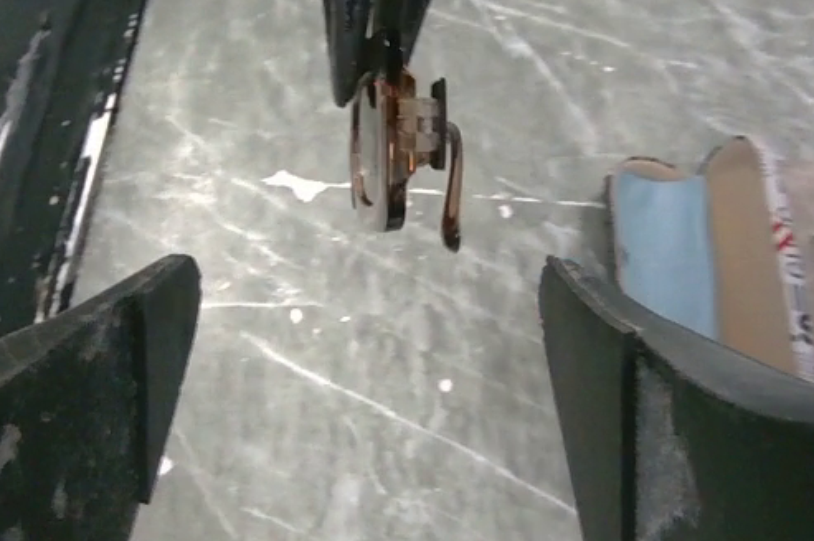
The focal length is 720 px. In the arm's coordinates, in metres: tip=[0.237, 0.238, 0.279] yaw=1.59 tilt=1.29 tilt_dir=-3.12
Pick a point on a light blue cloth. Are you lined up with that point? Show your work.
Light blue cloth: at (657, 206)
Going straight down, the gripper lands at: (380, 418)
Gap right in the image ≈ 0.166 m
Gap up in the image ≈ 0.122 m
Image right, in the arm's axes = (cos(yaw), sin(yaw)) = (cos(1.59), sin(1.59)) = (-0.019, 1.000)
Image up, in the arm's axes = (-sin(yaw), cos(yaw)) = (-1.000, -0.019)
Move = gap right × image right + gap up × image up = 0.166 × (-0.019, 1.000) + 0.122 × (-1.000, -0.019) = (-0.125, 0.164) m
Goal = tip + move = (0.237, 0.238) + (-0.125, 0.164) = (0.112, 0.402) m
Distance to move = √((-0.125)² + 0.164²) = 0.206 m
Lined up (within 0.02 m)? 0.206 ≥ 0.02, so no
